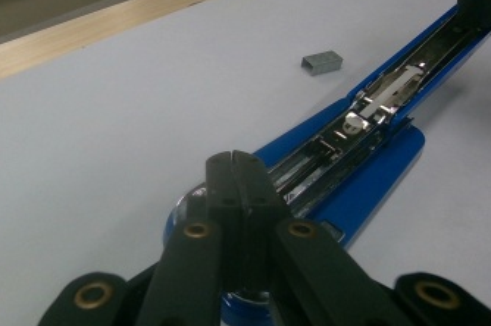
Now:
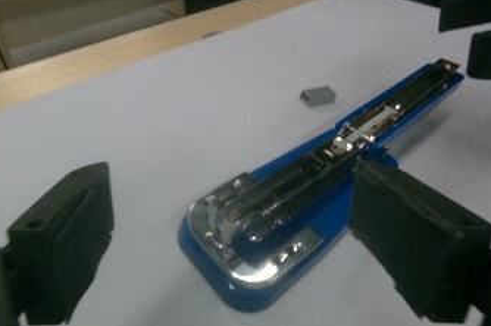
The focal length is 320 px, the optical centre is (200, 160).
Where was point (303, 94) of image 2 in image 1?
[305, 62]
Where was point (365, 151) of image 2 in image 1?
[385, 126]
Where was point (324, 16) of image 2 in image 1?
out of view
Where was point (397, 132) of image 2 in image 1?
[423, 98]
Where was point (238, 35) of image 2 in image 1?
[227, 1]
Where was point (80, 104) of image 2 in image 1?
[46, 89]
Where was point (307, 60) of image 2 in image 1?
[307, 24]
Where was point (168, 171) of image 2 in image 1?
[150, 160]
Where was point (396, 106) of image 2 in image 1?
[420, 64]
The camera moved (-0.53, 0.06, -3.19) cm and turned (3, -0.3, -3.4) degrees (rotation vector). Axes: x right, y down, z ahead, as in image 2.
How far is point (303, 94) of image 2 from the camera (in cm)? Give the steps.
Match in image 1: (305, 62)
Lens distortion: small
Corrected for the turn = (305, 62) rotated by (-3, 0.3, 3.4) degrees = (310, 86)
Disparity in y = 86 − 94 = -8 px, too small to triangulate
Estimated depth ≈ 25.0 cm
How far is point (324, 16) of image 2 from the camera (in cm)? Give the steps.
Match in image 1: out of view, so can't triangulate
Estimated depth ≈ 37.4 cm
